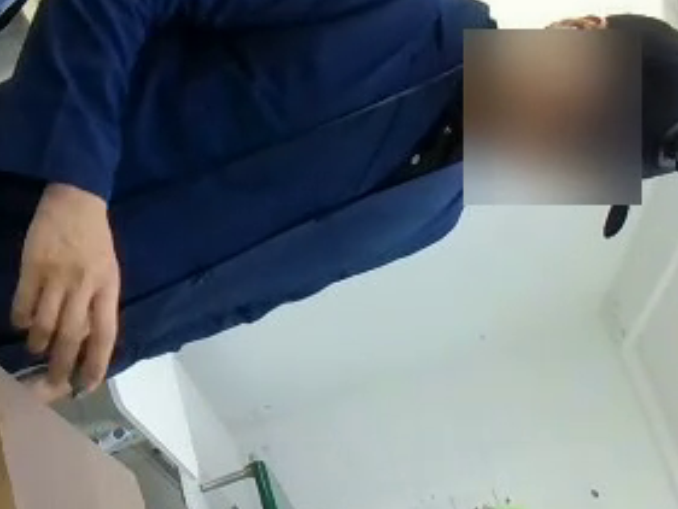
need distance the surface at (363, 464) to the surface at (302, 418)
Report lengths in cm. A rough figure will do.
Approximately 37 cm.
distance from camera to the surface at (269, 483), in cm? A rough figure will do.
Looks like 226 cm.
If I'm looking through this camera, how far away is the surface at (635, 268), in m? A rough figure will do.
3.78 m from the camera.
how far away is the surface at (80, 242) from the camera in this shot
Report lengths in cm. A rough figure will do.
Its depth is about 65 cm.
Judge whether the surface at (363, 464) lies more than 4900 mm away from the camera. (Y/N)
N.
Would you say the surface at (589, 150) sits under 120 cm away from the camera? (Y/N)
Y.
